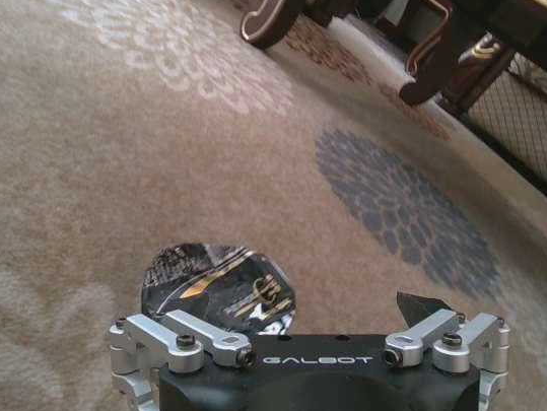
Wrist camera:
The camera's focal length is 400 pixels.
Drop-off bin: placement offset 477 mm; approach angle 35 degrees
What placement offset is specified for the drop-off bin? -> 477 mm
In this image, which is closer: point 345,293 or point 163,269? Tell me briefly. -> point 163,269
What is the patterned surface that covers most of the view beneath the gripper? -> A beige floral carpet
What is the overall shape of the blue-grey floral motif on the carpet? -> Roughly oval
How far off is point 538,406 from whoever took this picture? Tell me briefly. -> It's roughly 0.403 m from the lens.
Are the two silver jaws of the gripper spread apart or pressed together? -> The two silver jaws are spread apart.
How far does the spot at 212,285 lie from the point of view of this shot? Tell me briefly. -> Depth: 0.254 m.
